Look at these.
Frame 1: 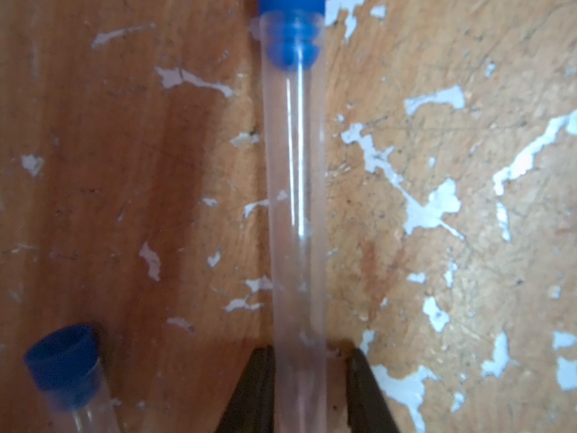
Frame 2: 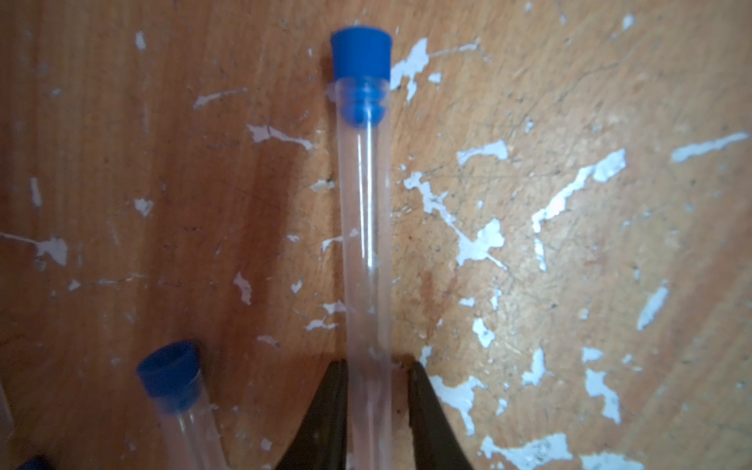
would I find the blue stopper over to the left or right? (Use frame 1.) Left
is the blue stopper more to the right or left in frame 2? Left
